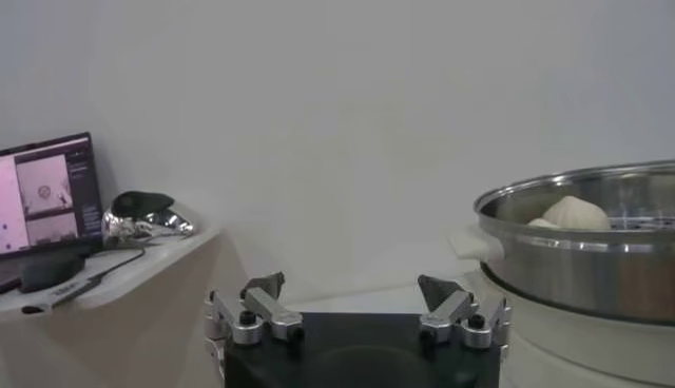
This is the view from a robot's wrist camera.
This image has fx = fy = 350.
how far is pixel (97, 354) from the steamer at pixel (591, 264) in real life
Approximately 107.0 cm

how far is pixel (29, 218) from pixel (200, 325) in real life
Approximately 46.0 cm

how far is pixel (403, 18) from pixel (74, 81) in real life
Approximately 74.3 cm

